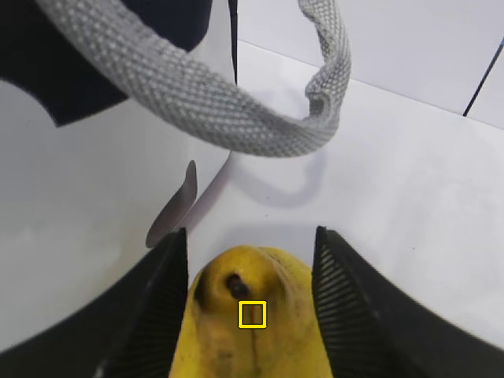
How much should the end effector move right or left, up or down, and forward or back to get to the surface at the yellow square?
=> Right 0 mm, then down 15 mm, then back 9 mm
